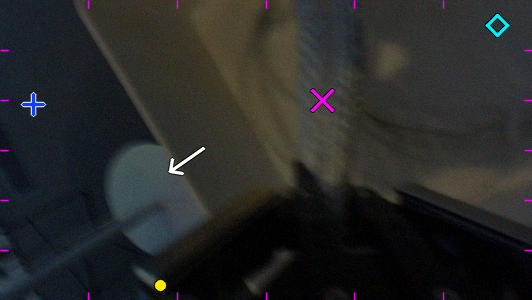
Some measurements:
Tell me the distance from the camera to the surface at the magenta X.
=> 14.7 cm.
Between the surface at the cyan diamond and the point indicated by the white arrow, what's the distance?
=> 123.9 cm.
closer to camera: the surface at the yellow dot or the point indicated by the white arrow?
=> The surface at the yellow dot.
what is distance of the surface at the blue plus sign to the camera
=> 157.7 cm.
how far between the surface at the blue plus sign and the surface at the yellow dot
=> 192.1 cm.
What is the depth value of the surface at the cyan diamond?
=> 28.4 cm.
